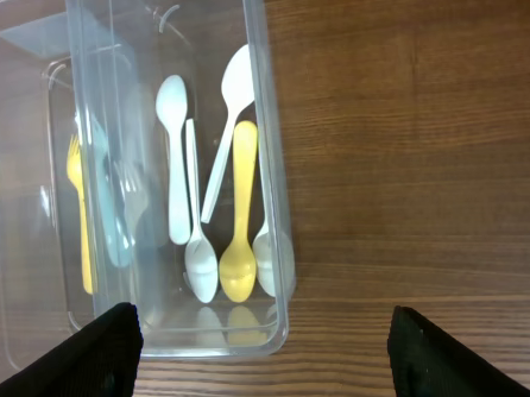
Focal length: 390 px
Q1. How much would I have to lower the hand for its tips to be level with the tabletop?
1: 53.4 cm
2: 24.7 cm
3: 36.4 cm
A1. 2: 24.7 cm

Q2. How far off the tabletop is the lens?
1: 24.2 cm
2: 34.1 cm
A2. 2: 34.1 cm

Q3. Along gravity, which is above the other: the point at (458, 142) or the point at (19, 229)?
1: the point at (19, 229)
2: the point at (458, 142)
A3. 1: the point at (19, 229)

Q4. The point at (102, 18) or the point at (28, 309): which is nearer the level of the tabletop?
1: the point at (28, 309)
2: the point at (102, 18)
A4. 1: the point at (28, 309)

